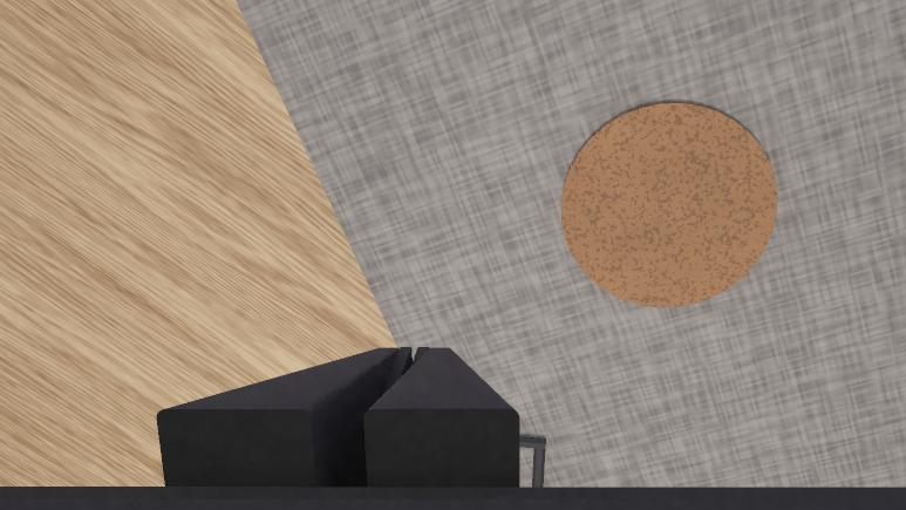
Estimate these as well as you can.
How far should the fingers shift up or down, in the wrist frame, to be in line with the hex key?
15.5 cm down
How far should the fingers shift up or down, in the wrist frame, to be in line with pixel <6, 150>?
1.4 cm up
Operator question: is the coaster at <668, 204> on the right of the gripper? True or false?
true
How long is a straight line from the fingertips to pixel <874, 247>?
31.4 cm
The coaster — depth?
38.2 cm
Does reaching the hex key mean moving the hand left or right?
right
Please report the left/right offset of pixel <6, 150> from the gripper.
24.5 cm left
